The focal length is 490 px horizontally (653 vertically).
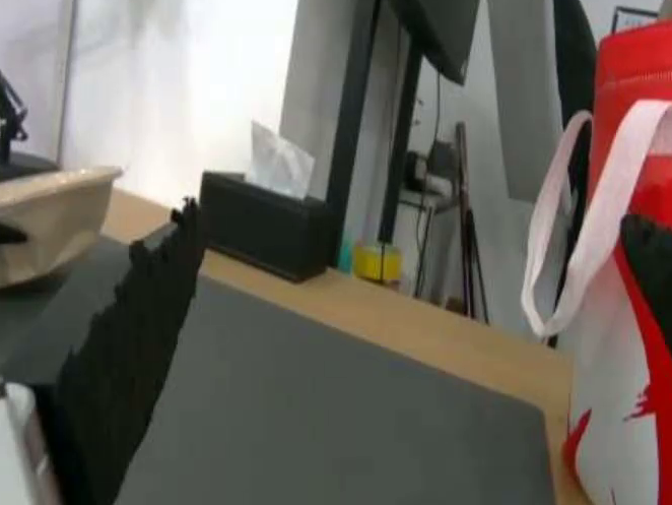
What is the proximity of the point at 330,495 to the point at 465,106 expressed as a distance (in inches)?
118.53

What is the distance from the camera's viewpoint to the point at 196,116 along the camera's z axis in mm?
1100

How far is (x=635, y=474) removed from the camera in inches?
11.46

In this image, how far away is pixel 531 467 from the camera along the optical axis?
47.0 cm

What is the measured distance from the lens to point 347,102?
1091 millimetres

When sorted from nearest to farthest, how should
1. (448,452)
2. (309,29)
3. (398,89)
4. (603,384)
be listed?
1. (603,384)
2. (448,452)
3. (309,29)
4. (398,89)

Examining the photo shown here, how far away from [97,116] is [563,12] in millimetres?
1451

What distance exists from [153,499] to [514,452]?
0.33 m

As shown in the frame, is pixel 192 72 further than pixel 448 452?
Yes

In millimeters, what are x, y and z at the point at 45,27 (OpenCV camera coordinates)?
(-697, -406, 1232)

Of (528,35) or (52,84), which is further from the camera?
(528,35)

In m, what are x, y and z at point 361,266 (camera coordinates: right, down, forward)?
(0.067, 0.027, 1.288)

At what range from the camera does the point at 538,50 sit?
1.68 metres

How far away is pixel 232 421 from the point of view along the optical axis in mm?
442

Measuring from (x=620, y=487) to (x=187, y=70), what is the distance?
1023 mm

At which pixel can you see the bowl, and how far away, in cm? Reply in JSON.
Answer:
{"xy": [38, 225], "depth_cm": 52.7}

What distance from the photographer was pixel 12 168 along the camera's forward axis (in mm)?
984

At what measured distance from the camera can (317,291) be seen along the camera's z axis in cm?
80.5
